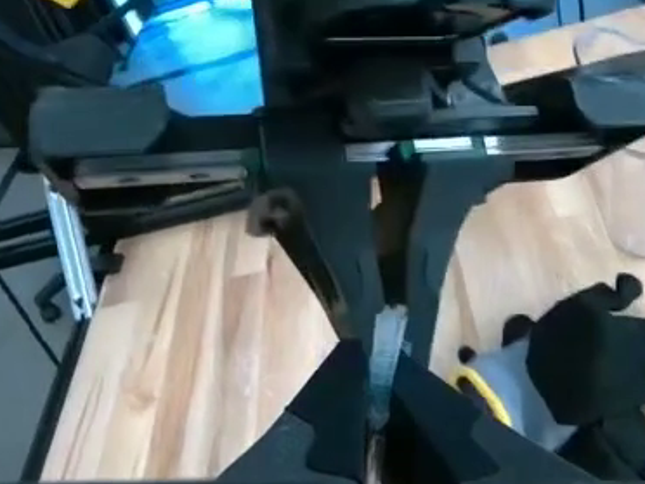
Distance of the surface at (40, 99) from the lens?
(A) 5.4 inches
(B) 9.5 inches
-> A
How far is the surface at (439, 469) from the surface at (222, 380)?
(A) 8.1 inches
(B) 16.5 inches
(C) 33.6 inches
(D) 68.3 inches
-> B
As seen in the photo, which lies farther from the camera: the surface at (439, 469) or the surface at (274, 410)?
(A) the surface at (439, 469)
(B) the surface at (274, 410)
-> B
Quick one: depth of the surface at (295, 108)?
(A) 6.2 inches
(B) 3.5 inches
(C) 2.0 inches
(D) 10.9 inches
-> A
Say the depth of the surface at (597, 110).
(A) 6.4 inches
(B) 11.0 inches
-> A
Quick one: depth of the surface at (222, 380)?
(A) 18.1 inches
(B) 30.6 inches
-> A
Please tell me the depth of the surface at (286, 359) as seen from the camera.
(A) 8.5 inches
(B) 18.0 inches
(C) 37.9 inches
-> B
